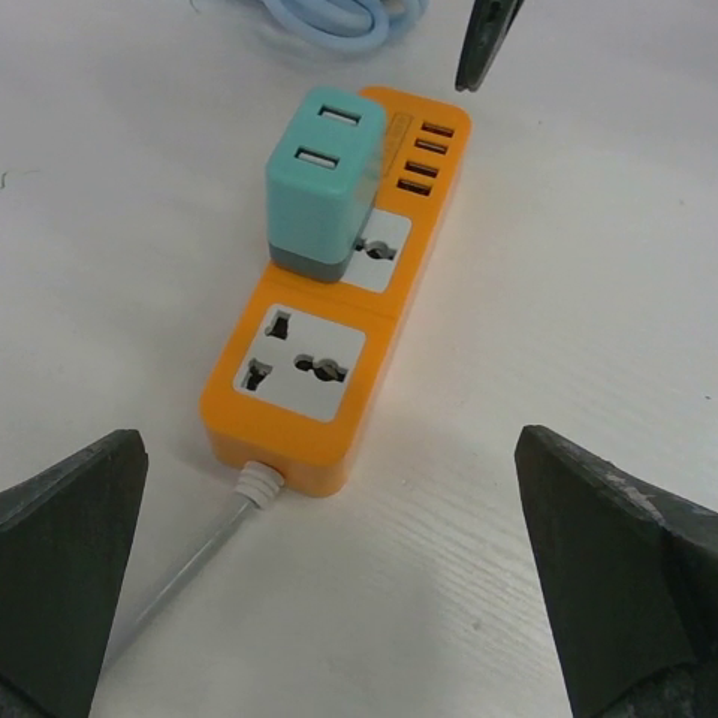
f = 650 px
Picture-wise, is the plug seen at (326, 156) up or down from the power strip?
Answer:
up
Which side of the power strip are the jaws on in the picture, left or right?
Answer:
right
